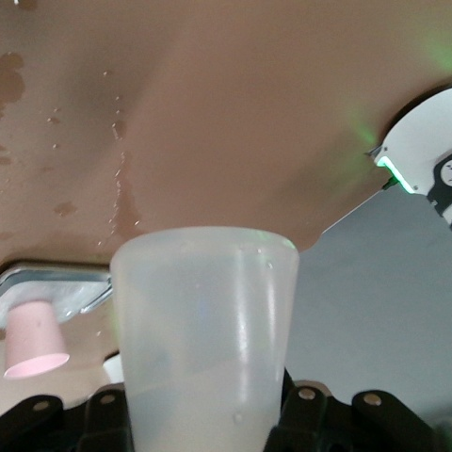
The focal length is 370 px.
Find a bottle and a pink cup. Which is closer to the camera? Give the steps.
Bottle: at (205, 331), depth ≈ 11.0 cm
Pink cup: at (35, 337), depth ≈ 47.0 cm
Depths: 11.0 < 47.0
Closer to the camera: bottle
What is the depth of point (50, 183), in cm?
37.9
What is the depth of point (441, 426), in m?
0.101
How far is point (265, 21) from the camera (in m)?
0.310
